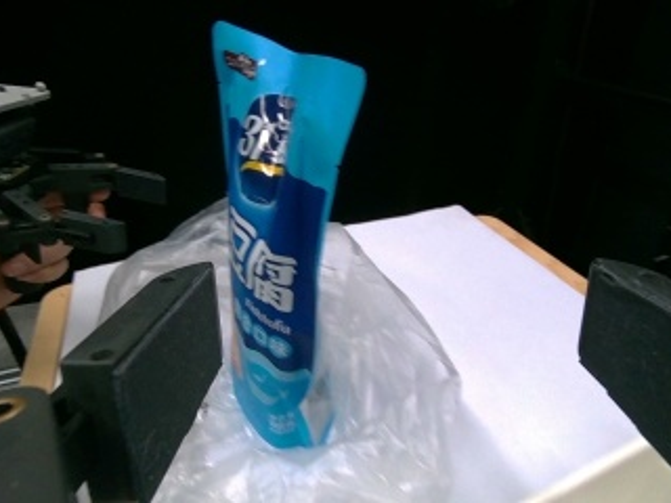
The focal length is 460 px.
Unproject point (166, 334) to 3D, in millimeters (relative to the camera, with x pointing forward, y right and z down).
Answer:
(76, -27, 13)

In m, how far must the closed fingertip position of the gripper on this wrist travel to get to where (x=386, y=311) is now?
0.219

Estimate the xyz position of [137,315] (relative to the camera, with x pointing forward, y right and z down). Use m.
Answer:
(0.076, -0.032, 0.010)

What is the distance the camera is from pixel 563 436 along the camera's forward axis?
32.6 cm

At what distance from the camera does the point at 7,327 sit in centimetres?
43.7

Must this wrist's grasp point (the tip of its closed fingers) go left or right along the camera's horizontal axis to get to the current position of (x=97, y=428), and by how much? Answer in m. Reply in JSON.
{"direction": "left", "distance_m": 0.049}

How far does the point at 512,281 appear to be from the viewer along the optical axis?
0.498 metres

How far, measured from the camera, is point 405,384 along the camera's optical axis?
0.281 m

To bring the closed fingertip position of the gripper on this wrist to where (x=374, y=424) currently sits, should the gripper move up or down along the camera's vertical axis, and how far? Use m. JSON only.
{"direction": "down", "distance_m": 0.091}

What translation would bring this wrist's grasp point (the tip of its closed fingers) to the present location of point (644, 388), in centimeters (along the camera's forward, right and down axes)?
(-3.6, 3.9, 1.8)

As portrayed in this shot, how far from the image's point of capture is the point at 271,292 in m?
0.250

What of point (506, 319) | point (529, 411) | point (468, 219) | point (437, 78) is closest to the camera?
point (529, 411)

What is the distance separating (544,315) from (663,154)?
1330mm

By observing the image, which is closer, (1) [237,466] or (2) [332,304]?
(1) [237,466]

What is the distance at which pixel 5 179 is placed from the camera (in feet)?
1.072

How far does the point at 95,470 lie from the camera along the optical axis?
0.067 meters

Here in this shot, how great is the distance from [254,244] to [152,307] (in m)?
0.182

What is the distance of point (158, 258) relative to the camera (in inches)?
14.81

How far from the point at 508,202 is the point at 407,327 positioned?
1189mm

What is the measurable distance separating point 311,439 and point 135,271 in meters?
0.182

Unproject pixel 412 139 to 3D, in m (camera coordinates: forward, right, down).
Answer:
(1.118, 0.191, -0.277)

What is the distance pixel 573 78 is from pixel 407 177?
0.549 metres

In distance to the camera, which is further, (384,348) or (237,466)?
(384,348)

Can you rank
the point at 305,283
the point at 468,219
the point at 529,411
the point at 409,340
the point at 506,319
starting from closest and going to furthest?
the point at 305,283, the point at 409,340, the point at 529,411, the point at 506,319, the point at 468,219

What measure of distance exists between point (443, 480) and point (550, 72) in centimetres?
125.4

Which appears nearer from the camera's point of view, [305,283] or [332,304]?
[305,283]

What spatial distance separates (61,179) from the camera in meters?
0.366
